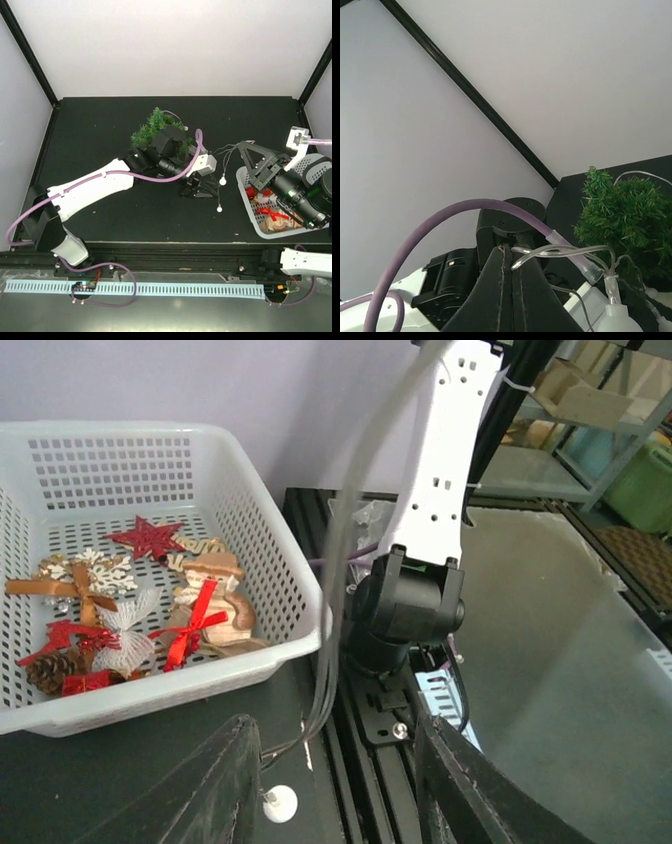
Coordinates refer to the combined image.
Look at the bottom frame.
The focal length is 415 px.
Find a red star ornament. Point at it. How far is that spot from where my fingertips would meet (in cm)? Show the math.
Where the fingertips would meet: at (340, 736), depth ≈ 9.6 cm
Red star ornament: at (144, 536), depth ≈ 48.1 cm
Forward = object depth − fingertip depth = 48.1 − 9.6 = 38.5 cm
Right of the fingertips ≈ -22.7 cm
Down from the fingertips ≈ -10.1 cm
Total distance = √(forward² + right² + down²) = √(38.5² + (-22.7)² + (-10.1)²) = 45.8 cm
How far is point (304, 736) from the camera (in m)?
0.378
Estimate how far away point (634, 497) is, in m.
2.433
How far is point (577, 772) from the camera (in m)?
0.416
